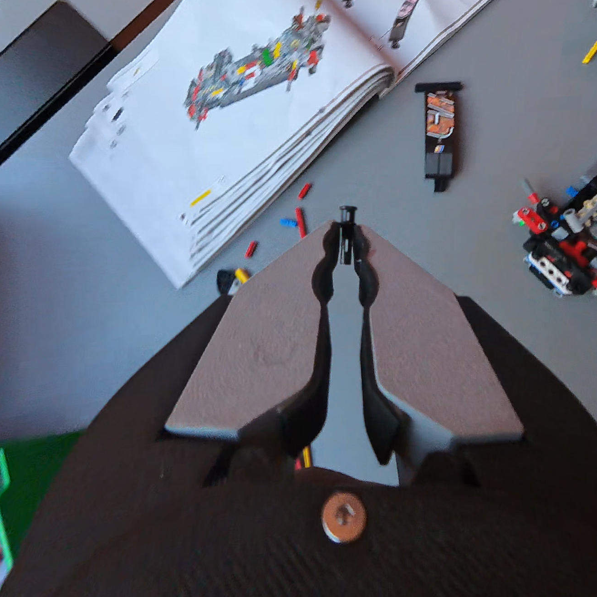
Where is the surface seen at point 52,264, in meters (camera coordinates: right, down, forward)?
(-0.227, -0.037, 0.382)

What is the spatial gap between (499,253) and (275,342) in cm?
26.0

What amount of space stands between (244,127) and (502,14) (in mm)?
261

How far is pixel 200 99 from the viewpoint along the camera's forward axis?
0.347 metres

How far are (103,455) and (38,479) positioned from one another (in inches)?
10.23

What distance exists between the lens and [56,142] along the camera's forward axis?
39.8cm

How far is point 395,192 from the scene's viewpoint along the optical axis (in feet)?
0.995

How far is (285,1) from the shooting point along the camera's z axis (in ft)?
0.979

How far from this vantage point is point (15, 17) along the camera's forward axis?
1.415 ft

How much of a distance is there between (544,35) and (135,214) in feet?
1.347

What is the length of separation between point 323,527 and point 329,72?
1.071 ft

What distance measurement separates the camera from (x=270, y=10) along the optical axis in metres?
0.305

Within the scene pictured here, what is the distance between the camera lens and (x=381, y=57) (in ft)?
0.929

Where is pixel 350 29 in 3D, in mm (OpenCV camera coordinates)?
(47, -233, 290)

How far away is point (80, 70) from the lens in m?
0.401

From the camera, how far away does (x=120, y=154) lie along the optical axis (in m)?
0.373

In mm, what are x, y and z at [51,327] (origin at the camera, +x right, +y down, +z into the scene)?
(-220, 21, 375)
